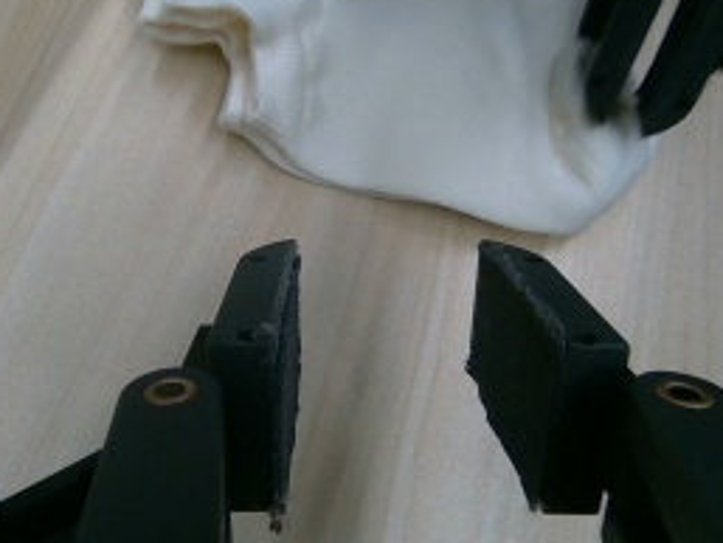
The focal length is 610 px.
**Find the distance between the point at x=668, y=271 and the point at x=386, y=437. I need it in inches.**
Around 3.7 inches.

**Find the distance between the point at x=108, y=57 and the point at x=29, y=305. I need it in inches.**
Around 2.9 inches.

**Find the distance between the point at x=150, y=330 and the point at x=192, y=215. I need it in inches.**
Around 1.3 inches.

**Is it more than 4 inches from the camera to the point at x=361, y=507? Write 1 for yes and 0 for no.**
1

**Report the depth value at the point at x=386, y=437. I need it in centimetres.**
The camera is 15.2 centimetres from the point at x=386, y=437.

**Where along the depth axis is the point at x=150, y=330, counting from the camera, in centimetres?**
Somewhere near 15.0 centimetres.

